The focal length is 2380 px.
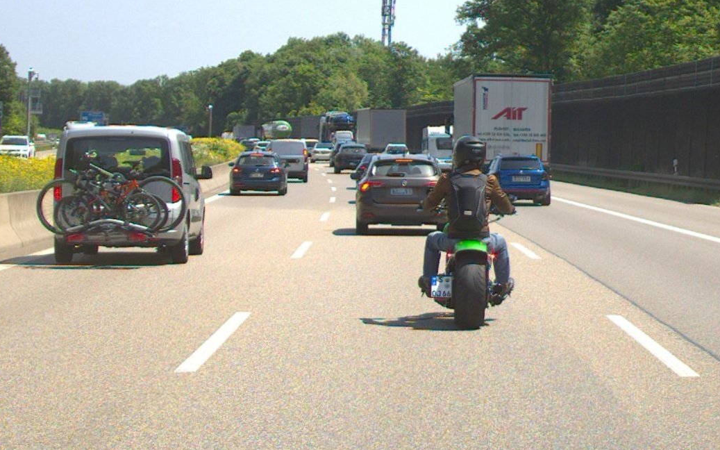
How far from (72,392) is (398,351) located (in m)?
3.93

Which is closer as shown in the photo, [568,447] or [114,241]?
[568,447]

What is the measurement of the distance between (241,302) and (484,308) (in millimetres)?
5146

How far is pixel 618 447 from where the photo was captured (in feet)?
41.3

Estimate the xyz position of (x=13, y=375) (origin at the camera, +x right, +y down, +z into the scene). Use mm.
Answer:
(-2377, 1024, 16472)

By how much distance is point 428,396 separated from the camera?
15.1 metres

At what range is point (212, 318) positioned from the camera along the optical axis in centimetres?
2184

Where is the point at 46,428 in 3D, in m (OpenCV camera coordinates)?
(-1.74, 1.12, 13.31)

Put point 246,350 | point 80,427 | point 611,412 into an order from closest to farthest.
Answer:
point 80,427, point 611,412, point 246,350

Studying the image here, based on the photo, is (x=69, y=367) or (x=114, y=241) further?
(x=114, y=241)

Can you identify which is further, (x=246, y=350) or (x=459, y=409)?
(x=246, y=350)

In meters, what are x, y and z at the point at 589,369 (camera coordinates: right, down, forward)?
(1.64, 1.03, 17.01)

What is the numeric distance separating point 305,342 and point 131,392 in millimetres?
4135

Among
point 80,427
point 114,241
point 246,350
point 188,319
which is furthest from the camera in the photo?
point 114,241

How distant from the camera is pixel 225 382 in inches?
629

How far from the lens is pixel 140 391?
1544cm

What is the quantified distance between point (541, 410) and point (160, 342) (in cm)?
560

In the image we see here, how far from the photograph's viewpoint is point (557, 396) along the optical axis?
1517 centimetres

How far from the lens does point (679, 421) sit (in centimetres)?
1380

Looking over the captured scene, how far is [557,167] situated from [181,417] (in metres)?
63.8

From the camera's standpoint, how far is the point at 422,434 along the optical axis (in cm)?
1314

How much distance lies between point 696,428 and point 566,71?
63932 mm

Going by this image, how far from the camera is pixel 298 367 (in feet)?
55.9
